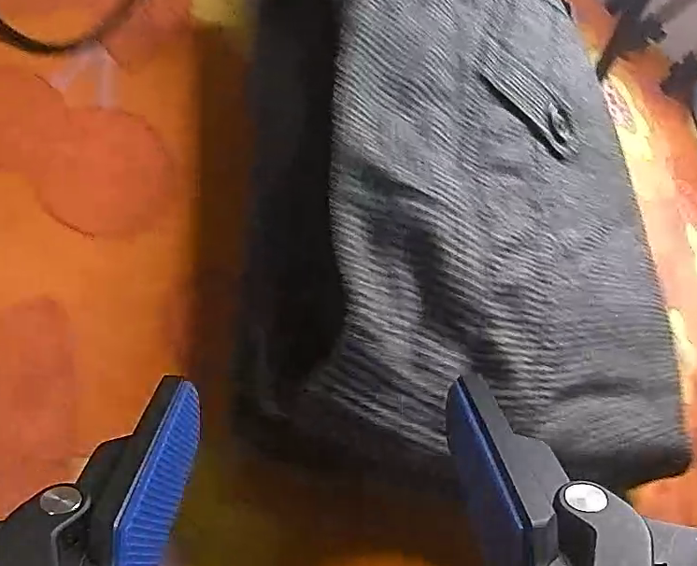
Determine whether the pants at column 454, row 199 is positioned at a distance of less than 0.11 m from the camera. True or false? false
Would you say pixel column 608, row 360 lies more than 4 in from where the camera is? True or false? true
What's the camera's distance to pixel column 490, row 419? 99 mm
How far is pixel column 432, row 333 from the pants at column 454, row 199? 41 mm
